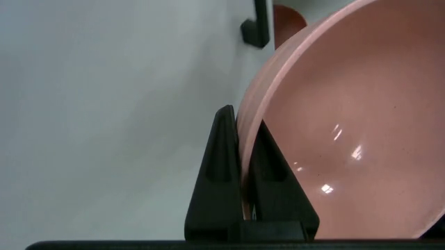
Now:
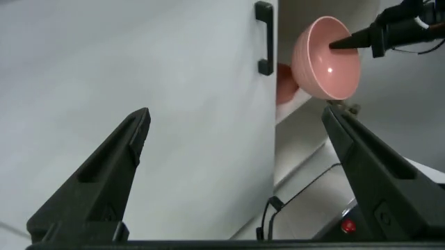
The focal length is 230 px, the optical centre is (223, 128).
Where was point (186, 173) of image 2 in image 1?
[156, 225]
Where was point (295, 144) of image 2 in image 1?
hidden
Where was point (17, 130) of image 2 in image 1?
out of view
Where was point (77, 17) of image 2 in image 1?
out of view
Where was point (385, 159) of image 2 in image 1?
on the gripper
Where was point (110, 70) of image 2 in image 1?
out of view
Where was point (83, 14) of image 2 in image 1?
out of view
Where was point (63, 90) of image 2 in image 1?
out of view
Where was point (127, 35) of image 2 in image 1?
out of view
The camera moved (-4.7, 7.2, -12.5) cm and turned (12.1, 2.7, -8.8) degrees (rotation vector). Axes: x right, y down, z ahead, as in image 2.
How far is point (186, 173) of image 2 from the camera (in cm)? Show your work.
In image 1: (156, 225)
Lens distortion: small
Without the rotation = (156, 225) rotated by (-12.1, -2.7, 8.8) degrees = (115, 276)
Disparity in y = 276 - 173 = 103 px
Pixels from centre = 276 - 128 = 148 px
Depth = (focal length × move down - pixels from centre × move ahead) / disparity = (230 × 7.2 - 148 × (-12.5)) / 103 = (1656 - (-1850)) / 103 = 3506 / 103 = 34.0 cm
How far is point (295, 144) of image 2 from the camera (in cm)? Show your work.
In image 1: hidden, so can't triangulate
Depth by eye ≈ 76.6 cm
